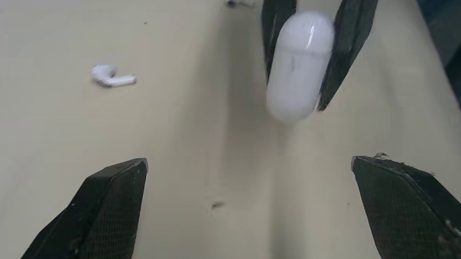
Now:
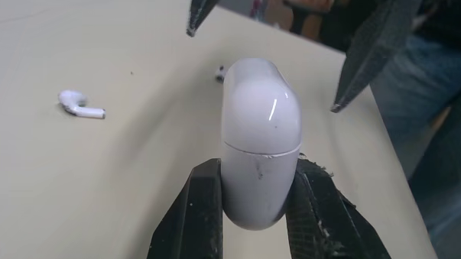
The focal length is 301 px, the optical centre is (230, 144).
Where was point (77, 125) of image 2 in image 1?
[116, 96]
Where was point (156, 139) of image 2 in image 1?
[188, 91]
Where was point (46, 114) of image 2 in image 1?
[86, 93]
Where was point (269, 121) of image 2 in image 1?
moved
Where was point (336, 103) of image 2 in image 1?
moved
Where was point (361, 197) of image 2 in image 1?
[395, 99]
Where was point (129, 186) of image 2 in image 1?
[178, 141]
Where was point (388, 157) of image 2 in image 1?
[422, 48]
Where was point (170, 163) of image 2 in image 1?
[207, 111]
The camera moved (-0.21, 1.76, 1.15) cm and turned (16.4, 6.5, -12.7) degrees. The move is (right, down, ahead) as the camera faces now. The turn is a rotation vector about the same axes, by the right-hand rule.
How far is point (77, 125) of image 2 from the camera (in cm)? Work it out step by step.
Match in image 1: (116, 96)
Lens distortion: small
Corrected for the turn = (116, 96) rotated by (-16.4, -6.5, 12.7) degrees = (82, 153)
Disparity in y = 153 − 125 = 28 px
Pixels from centre = 153 − 144 = 9 px
Depth = (focal length × move down − pixels from centre × move ahead) / disparity = (301 × 1.76 − 9 × 1.15) / 28 = (529.76 − 10.35) / 28 = 519.41 / 28 = 18.6 cm
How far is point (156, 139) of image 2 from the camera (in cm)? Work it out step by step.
Match in image 1: (188, 91)
Lens distortion: small
Corrected for the turn = (188, 91) rotated by (-16.4, -6.5, 12.7) degrees = (157, 165)
Disparity in y = 165 − 139 = 26 px
Pixels from centre = 165 − 144 = 21 px
Depth = (focal length × move down − pixels from centre × move ahead) / disparity = (301 × 1.76 − 21 × 1.15) / 26 = (529.76 − 24.15) / 26 = 505.61 / 26 = 19.4 cm
